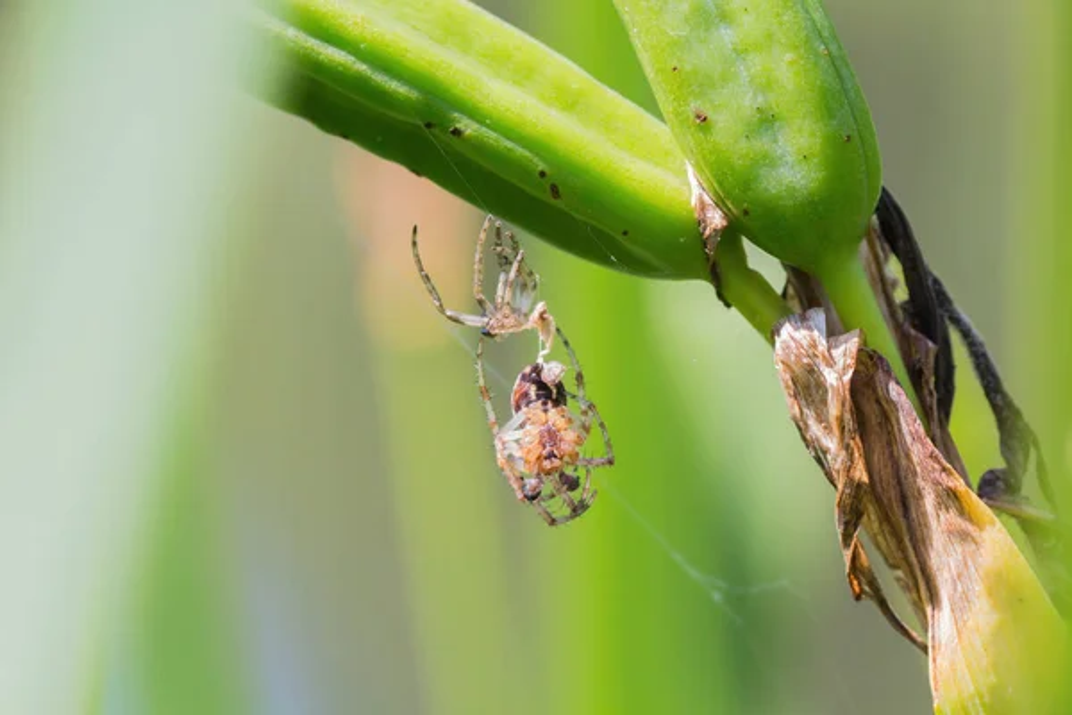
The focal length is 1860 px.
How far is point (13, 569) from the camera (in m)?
0.067
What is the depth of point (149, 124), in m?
0.068
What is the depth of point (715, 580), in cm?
9.8
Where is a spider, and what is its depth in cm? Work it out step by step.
Location: (547, 438)
Opposite edges: (531, 365), (565, 522)
Size in pixels = √((565 - 531)² + (522 - 365)²) = 161 px
Actual size ≈ 1.2 cm
Depth = focal length · actual size / size in pixels = 1860 · 1.2 / 161 = 13.9 cm
